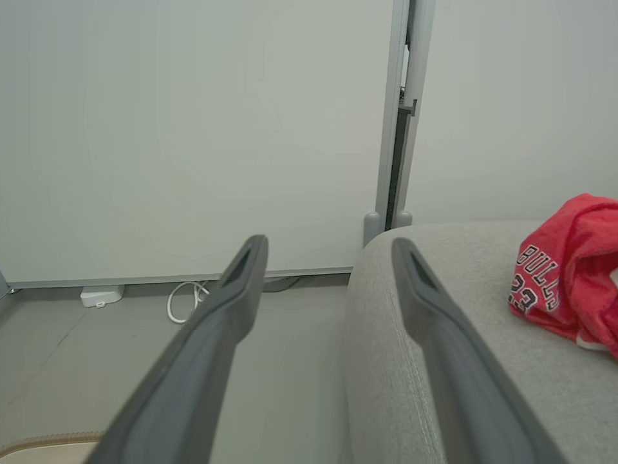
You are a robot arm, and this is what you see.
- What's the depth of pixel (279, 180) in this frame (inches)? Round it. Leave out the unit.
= 27
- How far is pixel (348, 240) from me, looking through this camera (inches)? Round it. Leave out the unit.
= 31
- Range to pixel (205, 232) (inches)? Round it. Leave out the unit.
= 30
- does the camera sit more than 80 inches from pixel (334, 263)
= No
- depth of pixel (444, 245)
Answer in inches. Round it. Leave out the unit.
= 16
